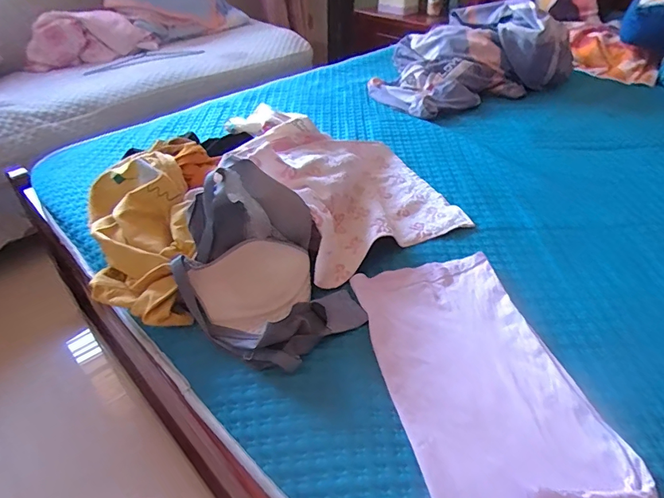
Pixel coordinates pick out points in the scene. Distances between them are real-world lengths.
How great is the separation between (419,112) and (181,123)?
0.600 meters

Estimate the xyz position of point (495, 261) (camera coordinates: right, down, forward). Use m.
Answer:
(0.265, 0.020, 0.699)

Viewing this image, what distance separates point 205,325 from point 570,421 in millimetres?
460

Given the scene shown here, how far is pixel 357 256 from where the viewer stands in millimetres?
685

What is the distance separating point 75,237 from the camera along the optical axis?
0.770 metres

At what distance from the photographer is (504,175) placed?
2.975ft

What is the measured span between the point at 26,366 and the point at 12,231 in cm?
40.9

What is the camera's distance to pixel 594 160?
0.956 metres

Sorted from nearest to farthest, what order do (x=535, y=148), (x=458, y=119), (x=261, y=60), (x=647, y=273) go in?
(x=647, y=273), (x=535, y=148), (x=458, y=119), (x=261, y=60)

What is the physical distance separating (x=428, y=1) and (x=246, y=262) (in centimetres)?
179.9

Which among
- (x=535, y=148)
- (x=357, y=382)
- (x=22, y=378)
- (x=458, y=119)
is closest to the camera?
(x=357, y=382)

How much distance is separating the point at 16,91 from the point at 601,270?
63.41 inches

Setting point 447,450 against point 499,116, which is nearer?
point 447,450

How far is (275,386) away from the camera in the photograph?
0.520 m

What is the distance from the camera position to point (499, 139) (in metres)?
1.025

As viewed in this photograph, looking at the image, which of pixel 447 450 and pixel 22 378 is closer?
pixel 447 450

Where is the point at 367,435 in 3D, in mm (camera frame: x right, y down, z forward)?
(39, 203, 469)

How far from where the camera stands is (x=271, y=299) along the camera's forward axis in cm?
59.7

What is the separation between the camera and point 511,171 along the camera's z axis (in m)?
0.918

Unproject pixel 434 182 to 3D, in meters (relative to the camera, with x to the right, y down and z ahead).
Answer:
(0.211, -0.137, 0.885)

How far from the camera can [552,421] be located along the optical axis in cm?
48.2

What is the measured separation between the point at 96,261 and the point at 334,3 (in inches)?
95.08

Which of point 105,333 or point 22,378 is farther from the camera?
point 22,378
